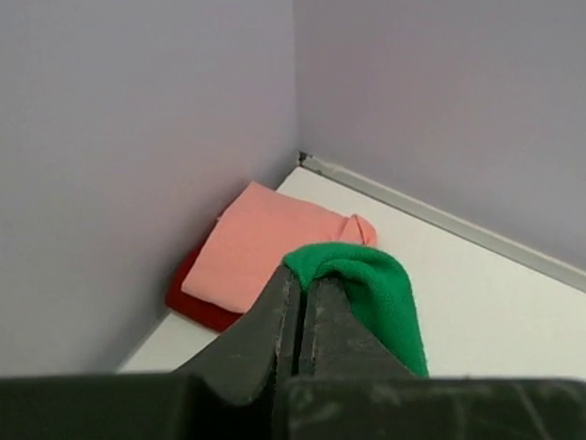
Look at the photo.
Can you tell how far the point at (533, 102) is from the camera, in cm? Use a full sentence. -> The estimated depth of the point at (533, 102) from the camera is 65.5 centimeters.
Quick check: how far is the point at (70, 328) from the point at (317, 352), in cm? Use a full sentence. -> The vector from the point at (70, 328) to the point at (317, 352) has a length of 61.7 centimeters.
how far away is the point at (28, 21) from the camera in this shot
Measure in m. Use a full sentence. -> The range from the camera to the point at (28, 21) is 0.441 meters.
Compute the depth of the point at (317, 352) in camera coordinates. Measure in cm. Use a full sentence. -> The range from the camera to the point at (317, 352) is 8.8 centimeters.
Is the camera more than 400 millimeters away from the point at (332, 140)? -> yes
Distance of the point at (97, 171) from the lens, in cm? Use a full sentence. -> Along the camera's viewing axis, the point at (97, 171) is 57.3 centimeters out.
